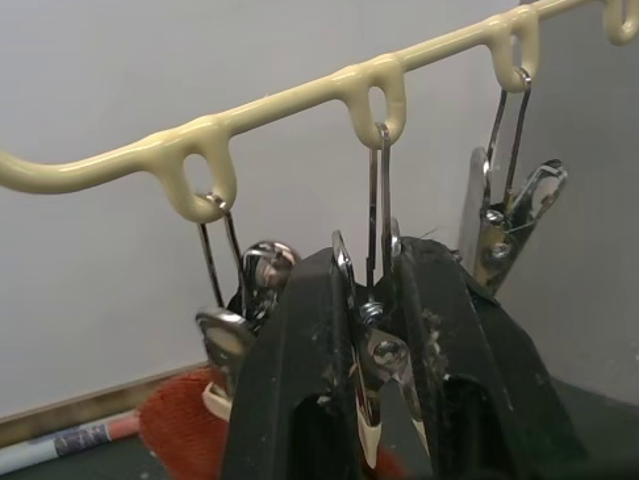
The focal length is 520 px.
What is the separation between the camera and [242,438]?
0.064 m

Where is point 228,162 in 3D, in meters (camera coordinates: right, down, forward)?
(-0.021, -0.018, 0.119)

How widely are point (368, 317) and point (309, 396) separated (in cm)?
4.0

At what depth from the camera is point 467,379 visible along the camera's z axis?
0.064 metres

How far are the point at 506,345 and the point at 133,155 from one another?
0.078 metres

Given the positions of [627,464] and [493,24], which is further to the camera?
[493,24]

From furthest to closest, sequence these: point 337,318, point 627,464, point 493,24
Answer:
point 493,24 > point 337,318 > point 627,464

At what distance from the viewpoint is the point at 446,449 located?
6.5 centimetres

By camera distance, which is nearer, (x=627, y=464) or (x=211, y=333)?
(x=627, y=464)

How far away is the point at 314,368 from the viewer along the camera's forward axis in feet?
0.225

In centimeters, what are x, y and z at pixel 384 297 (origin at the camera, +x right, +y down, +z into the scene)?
(1.3, 1.2, 10.3)

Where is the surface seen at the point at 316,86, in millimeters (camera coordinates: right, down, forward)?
(-1, -33, 112)

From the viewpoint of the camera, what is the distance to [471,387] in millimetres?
64

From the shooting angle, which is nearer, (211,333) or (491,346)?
(491,346)

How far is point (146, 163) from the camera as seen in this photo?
106 mm

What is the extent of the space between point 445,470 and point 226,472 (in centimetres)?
2.7

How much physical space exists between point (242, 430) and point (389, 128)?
0.278 ft

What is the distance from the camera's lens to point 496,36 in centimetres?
12.0

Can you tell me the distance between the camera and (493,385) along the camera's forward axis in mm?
63

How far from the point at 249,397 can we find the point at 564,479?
3.8 cm

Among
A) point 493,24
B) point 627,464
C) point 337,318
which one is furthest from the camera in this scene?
point 493,24

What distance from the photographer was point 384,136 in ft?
0.367
